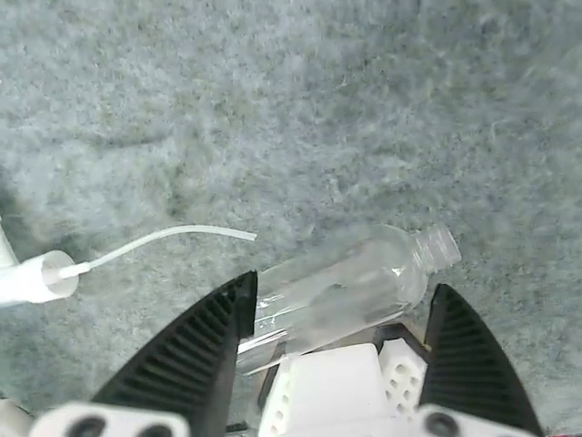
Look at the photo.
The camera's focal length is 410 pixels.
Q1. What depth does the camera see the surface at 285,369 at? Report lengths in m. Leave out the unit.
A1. 0.223

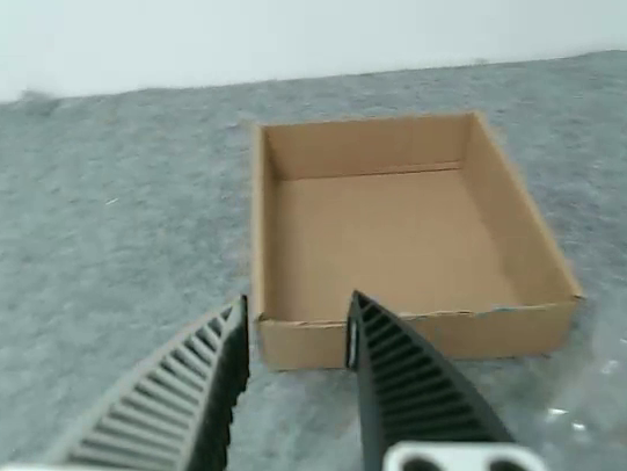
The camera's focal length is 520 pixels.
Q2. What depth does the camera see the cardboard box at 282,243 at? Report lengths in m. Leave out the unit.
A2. 0.368

